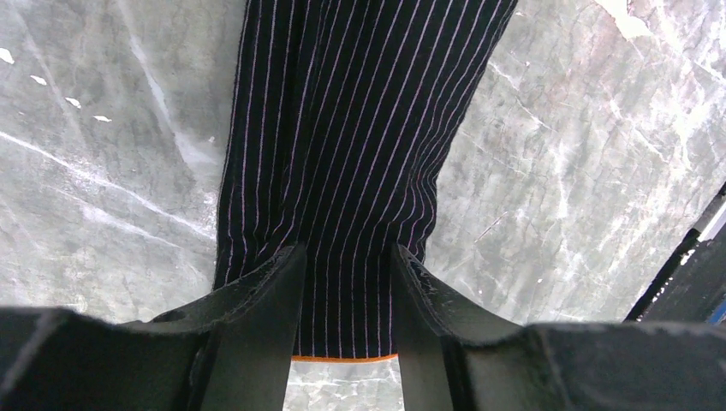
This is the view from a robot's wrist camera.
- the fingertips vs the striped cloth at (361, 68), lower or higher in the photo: lower
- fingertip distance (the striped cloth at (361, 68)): 6.9 cm
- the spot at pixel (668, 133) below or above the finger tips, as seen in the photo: above
